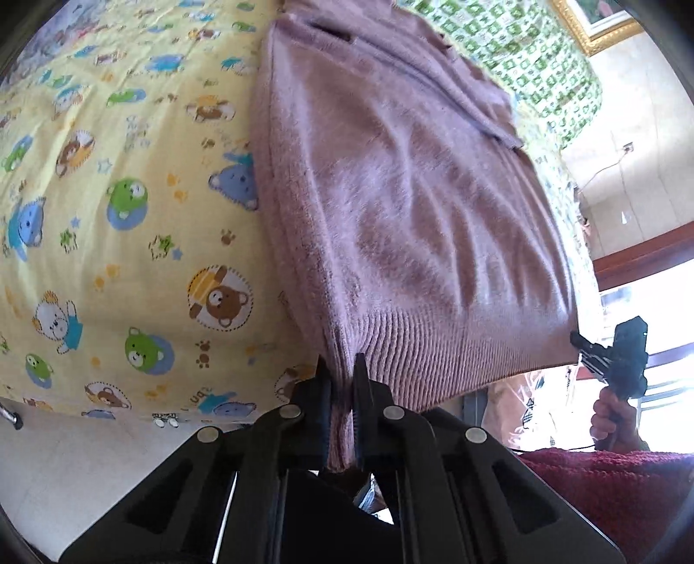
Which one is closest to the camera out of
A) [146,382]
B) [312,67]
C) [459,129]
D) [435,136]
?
[146,382]

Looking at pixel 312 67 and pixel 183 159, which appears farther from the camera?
pixel 312 67

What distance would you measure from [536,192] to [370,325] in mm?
390

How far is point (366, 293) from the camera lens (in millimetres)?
146

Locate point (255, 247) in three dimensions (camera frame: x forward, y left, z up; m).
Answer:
(0.135, 0.046, 0.023)

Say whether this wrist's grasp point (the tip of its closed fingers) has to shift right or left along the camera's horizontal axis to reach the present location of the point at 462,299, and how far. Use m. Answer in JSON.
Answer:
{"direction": "right", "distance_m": 0.086}

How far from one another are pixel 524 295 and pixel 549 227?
0.17 m

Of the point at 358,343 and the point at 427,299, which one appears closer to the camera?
the point at 358,343

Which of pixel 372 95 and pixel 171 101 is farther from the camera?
pixel 372 95

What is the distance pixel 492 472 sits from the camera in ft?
0.15

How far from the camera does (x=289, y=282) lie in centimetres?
11.5

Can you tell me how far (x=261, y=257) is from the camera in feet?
0.45

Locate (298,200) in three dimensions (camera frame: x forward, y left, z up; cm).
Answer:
(11.5, 2.0, 4.1)

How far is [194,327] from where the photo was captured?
0.12 metres

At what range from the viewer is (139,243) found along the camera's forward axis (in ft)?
0.34

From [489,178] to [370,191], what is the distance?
0.601ft

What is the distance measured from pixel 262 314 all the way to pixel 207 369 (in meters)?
0.04

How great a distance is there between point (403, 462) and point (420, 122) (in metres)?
0.24

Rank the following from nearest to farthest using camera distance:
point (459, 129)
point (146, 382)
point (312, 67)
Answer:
1. point (146, 382)
2. point (312, 67)
3. point (459, 129)

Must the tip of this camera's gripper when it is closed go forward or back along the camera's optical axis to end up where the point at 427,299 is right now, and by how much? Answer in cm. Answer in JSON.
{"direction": "forward", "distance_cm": 3.4}

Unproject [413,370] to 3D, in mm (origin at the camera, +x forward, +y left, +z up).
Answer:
(148, -42, -46)

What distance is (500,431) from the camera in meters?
0.89

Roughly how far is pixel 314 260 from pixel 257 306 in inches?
1.80

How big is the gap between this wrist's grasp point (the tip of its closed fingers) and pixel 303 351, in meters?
0.03

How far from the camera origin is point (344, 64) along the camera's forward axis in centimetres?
16.2

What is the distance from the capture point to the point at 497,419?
35.75 inches

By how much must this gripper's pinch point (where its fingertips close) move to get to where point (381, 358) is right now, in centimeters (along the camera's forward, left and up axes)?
(1.1, -2.2, -0.2)
